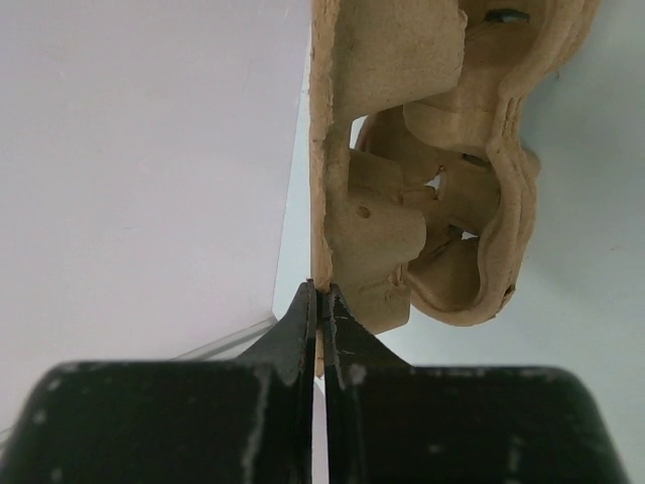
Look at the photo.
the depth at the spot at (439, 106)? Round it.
Around 16 cm.
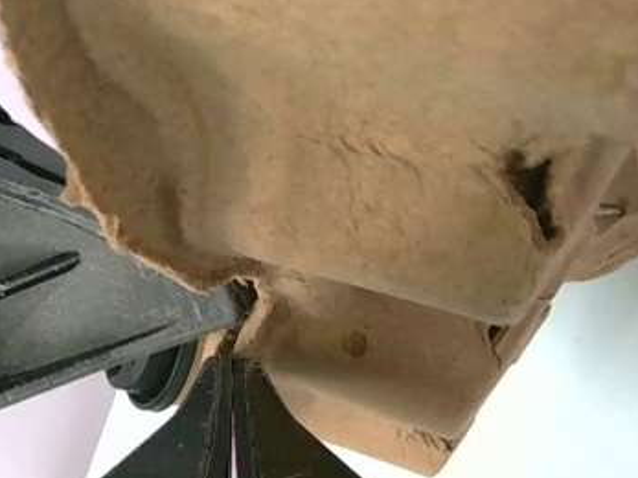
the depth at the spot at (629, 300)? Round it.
Around 27 cm.
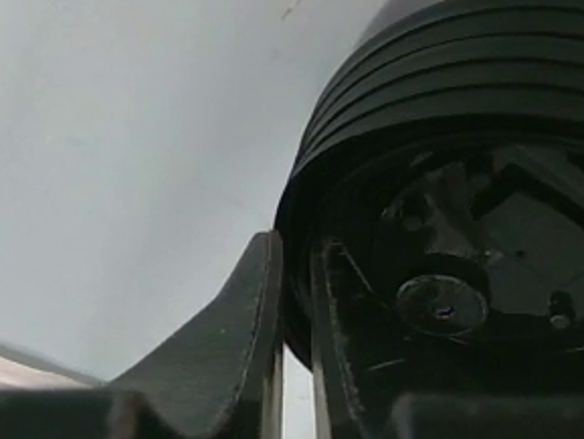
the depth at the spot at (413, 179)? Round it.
Around 14 cm.
